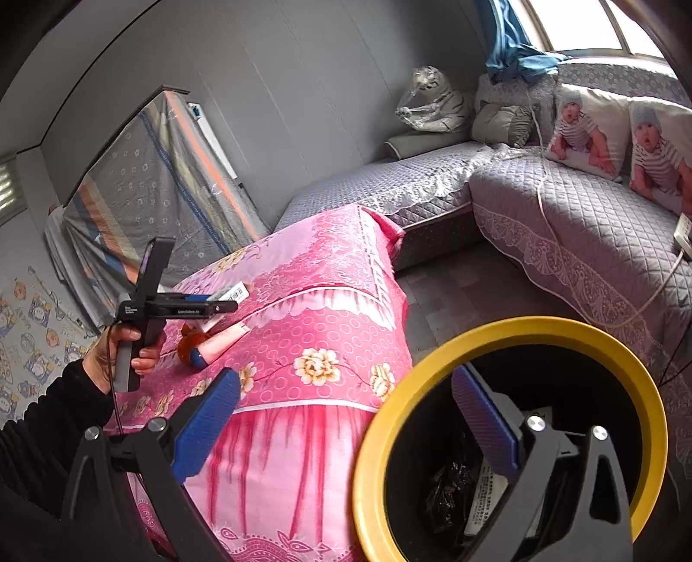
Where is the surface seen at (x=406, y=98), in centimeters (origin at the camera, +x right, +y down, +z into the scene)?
(38.9, -126.1, 134.8)

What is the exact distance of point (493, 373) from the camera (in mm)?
233

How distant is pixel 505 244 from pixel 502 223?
0.264 feet

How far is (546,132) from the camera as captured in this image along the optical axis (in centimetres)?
83.0

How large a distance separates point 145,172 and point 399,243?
5.341 feet

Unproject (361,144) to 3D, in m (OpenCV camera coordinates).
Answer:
(0.113, -1.102, 1.745)

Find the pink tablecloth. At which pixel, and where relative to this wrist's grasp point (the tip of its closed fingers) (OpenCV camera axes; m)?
(329,303), offset (-0.023, -0.024, 0.218)

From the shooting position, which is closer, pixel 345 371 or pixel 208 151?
pixel 345 371

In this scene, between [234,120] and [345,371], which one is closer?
[345,371]

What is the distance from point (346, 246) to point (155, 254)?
324mm

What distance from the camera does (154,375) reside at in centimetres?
38.8

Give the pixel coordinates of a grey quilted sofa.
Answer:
(584, 242)

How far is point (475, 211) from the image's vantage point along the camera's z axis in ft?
3.237

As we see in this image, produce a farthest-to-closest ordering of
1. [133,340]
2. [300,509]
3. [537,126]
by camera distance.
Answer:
1. [537,126]
2. [133,340]
3. [300,509]

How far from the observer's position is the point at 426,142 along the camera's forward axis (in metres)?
1.471

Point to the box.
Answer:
[229, 296]

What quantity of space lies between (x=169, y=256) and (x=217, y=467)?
0.242 metres

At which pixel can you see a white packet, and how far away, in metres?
(485, 497), 0.194 metres

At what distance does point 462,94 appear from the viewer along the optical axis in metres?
1.346

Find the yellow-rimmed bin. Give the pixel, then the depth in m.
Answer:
(433, 372), 0.229 m

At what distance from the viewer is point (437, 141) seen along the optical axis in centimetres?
145.8

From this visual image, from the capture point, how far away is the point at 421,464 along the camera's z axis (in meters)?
0.226
